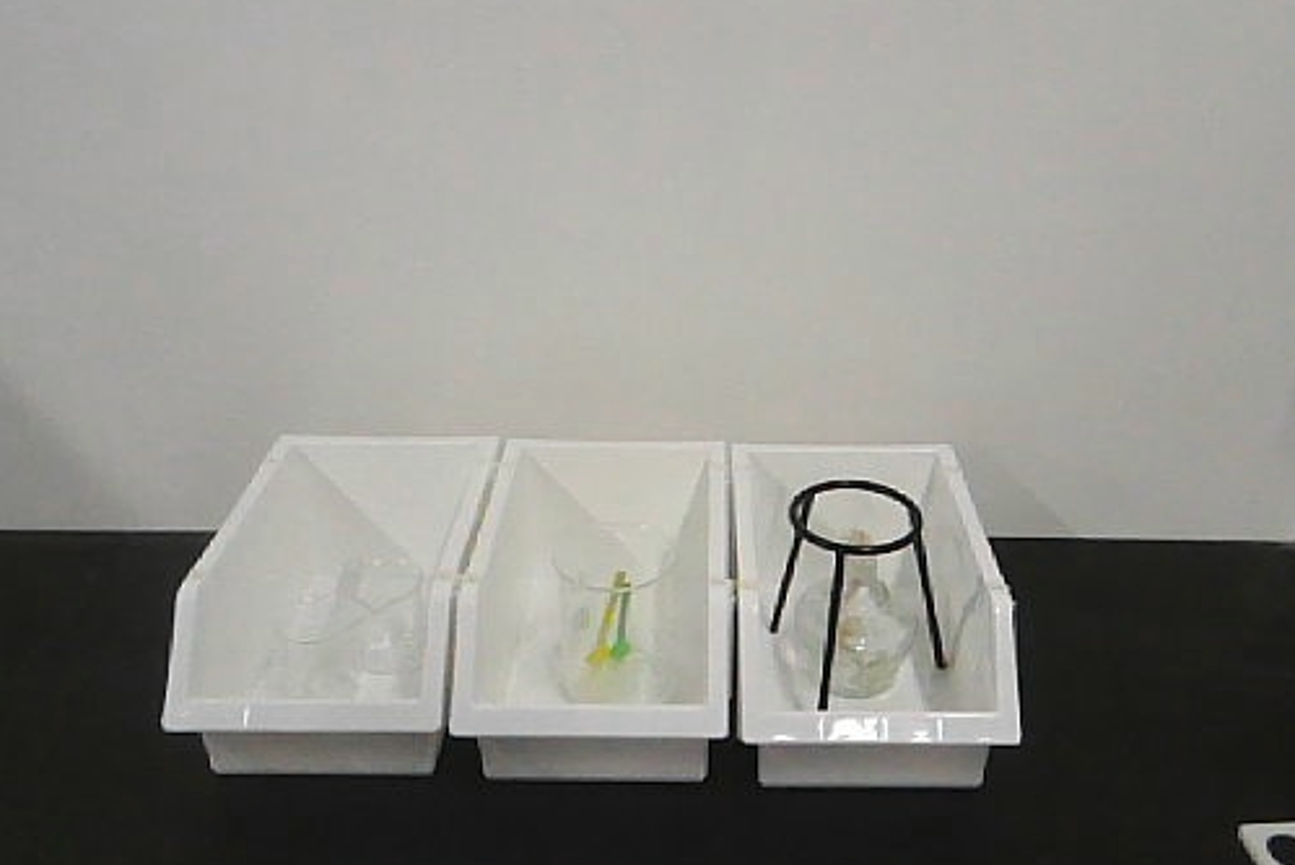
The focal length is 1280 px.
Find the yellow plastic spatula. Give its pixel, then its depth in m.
(603, 650), 0.823 m
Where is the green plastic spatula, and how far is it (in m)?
(621, 648), 0.830 m
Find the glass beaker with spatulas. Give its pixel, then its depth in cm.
(608, 642), 81.9 cm
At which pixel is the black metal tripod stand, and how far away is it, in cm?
(875, 484), 88.2 cm
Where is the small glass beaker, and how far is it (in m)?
(336, 622), 0.875 m
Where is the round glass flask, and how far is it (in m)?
(875, 593), 0.808 m
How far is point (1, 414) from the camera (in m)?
0.96
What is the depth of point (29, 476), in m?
0.98
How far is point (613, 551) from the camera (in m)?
0.91
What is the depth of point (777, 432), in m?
0.95
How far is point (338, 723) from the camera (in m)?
0.72
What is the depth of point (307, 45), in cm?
84.9
